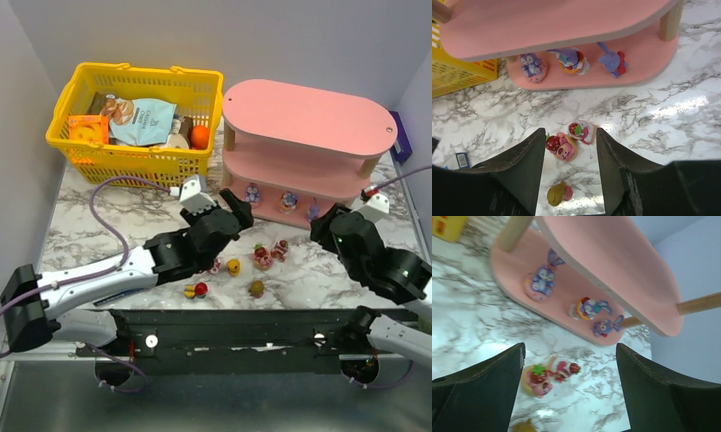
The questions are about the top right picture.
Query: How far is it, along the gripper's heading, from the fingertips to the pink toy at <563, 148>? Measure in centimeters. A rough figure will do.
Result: 8 cm along the approach axis.
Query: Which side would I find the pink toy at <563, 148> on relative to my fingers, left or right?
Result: Left for the pink toy at <563, 148>.
